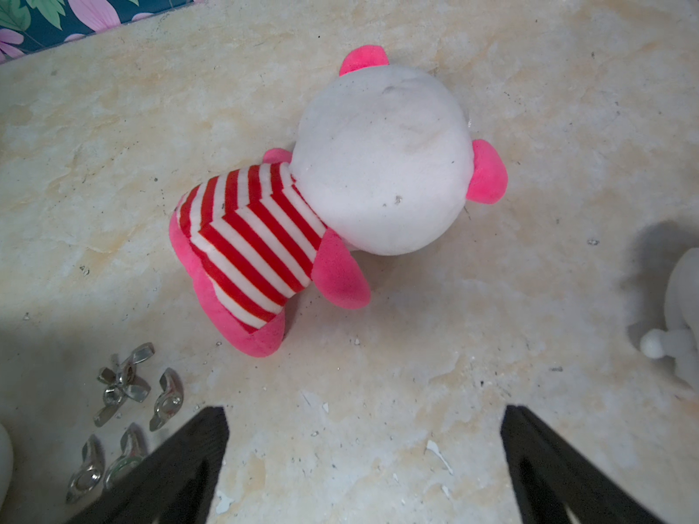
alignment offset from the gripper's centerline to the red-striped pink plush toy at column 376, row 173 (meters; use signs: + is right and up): 0.01, 0.06
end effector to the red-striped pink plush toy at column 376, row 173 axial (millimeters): 87
